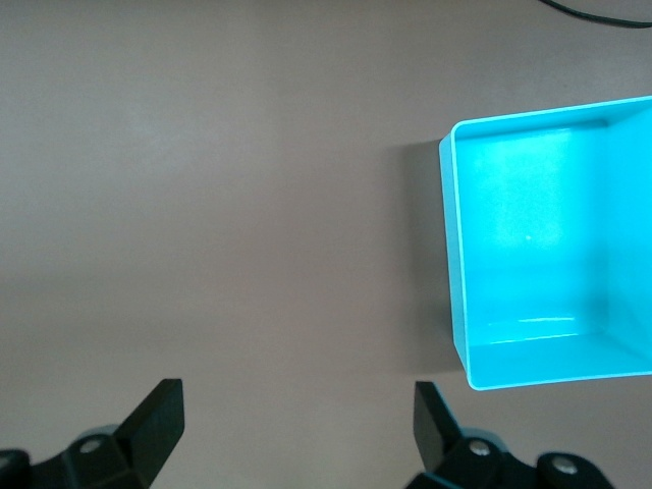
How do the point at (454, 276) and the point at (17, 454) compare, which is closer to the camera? The point at (17, 454)
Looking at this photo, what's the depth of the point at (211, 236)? ~556 mm
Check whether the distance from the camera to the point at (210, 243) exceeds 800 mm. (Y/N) N
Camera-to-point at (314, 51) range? ~512 mm
